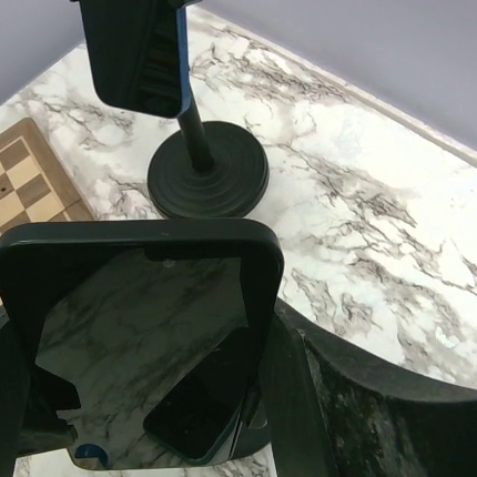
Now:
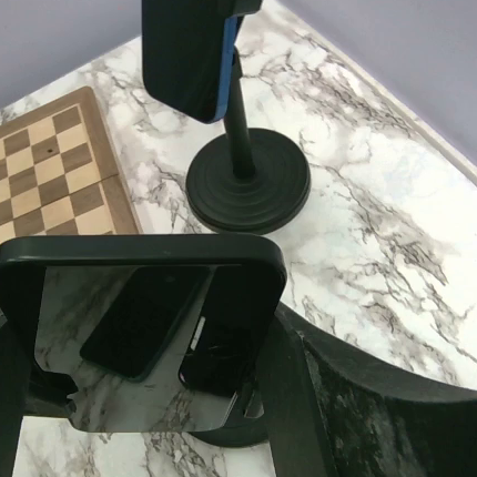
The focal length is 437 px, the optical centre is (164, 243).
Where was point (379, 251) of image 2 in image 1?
[349, 210]
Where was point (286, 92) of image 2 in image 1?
[221, 83]
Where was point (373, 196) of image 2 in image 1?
[328, 162]
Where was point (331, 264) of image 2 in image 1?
[308, 233]
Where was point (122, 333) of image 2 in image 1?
moved
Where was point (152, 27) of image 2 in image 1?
[95, 32]
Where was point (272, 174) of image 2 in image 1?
[231, 162]
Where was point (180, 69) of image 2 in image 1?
[134, 70]
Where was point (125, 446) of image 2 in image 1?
hidden
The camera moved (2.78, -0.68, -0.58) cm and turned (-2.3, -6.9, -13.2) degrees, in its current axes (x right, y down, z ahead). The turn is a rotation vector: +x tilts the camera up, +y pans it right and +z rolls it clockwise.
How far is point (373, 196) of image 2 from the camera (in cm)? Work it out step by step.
Match in image 1: (328, 162)
Lens distortion: small
Corrected for the turn = (328, 162) rotated by (2.3, 6.9, 13.2) degrees = (410, 187)
Parallax in x = 410 − 373 = 37 px
Pixels from centre = 410 − 164 = 246 px
Depth = (focal length × move right − pixels from centre × move ahead) ÷ parallax = (437 × 2.78 − 246 × (-0.58)) ÷ 37 = (1214.86 − (-142.68)) ÷ 37 = 1357.54 ÷ 37 = 36.7 cm
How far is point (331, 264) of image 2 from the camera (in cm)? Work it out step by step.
Match in image 1: (308, 233)
Lens distortion: small
Corrected for the turn = (308, 233) rotated by (2.3, 6.9, 13.2) degrees = (369, 256)
Parallax in x = 369 − 331 = 38 px
Pixels from centre = 369 − 164 = 205 px
Depth = (focal length × move right − pixels from centre × move ahead) ÷ parallax = (437 × 2.78 − 205 × (-0.58)) ÷ 38 = (1214.86 − (-118.9)) ÷ 38 = 1333.76 ÷ 38 = 35.1 cm
